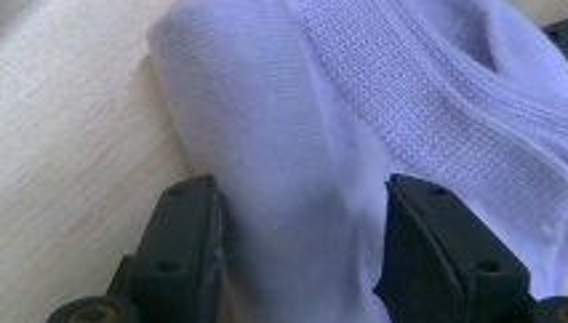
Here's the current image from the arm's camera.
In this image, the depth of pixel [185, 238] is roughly 0.077 m.
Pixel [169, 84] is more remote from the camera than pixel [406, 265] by 0.024 m.
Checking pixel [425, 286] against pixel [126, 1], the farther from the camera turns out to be pixel [126, 1].
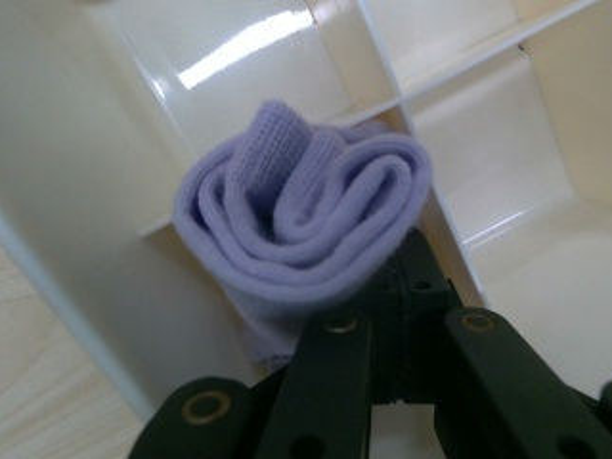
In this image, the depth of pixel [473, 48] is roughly 0.123 m.
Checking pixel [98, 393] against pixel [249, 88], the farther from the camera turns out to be pixel [98, 393].
